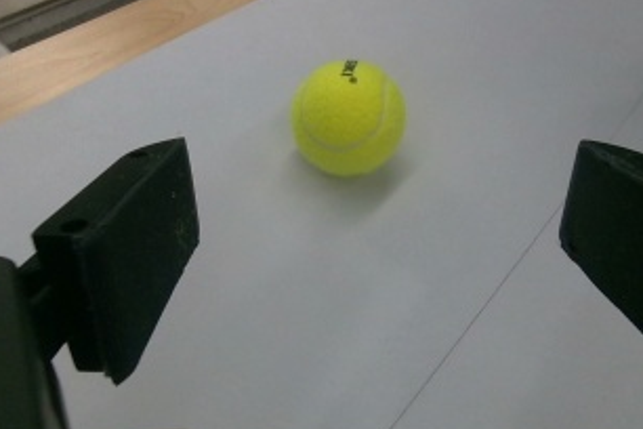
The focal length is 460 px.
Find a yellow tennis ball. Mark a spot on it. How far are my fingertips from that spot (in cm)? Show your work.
Where the fingertips would meet: pixel (370, 184), depth ≈ 10.8 cm
Yellow tennis ball: pixel (349, 114), depth ≈ 23.8 cm
Forward = object depth - fingertip depth = 23.8 - 10.8 = 13.0 cm
Right of the fingertips ≈ -0.5 cm
Down from the fingertips ≈ -4.2 cm
Total distance = √(forward² + right² + down²) = √(13.0² + (-0.5)² + (-4.2)²) = 13.7 cm
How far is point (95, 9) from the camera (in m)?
1.55
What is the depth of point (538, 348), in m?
0.23
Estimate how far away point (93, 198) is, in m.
0.07
